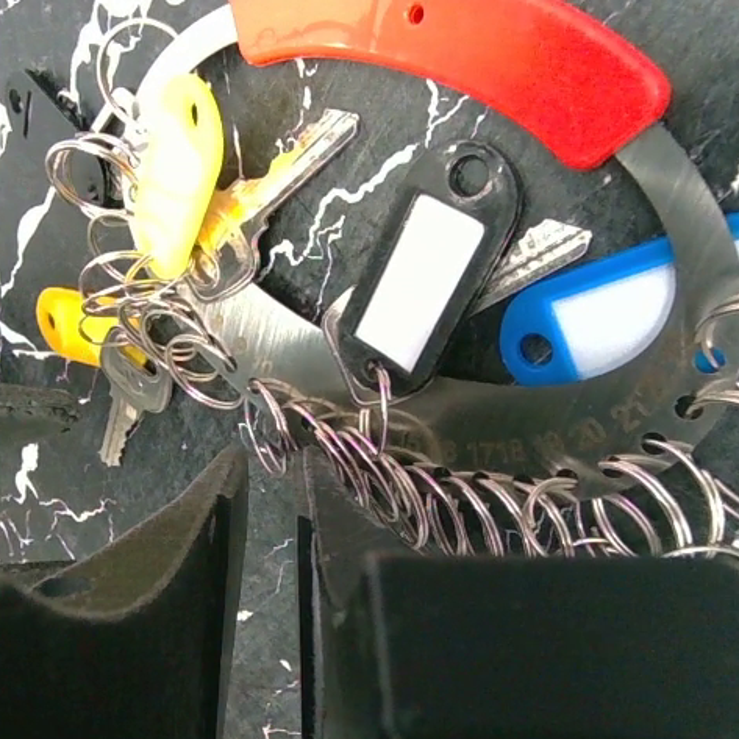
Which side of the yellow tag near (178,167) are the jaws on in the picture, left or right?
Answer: right
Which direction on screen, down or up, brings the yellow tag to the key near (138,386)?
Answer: down
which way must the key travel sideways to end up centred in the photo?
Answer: right
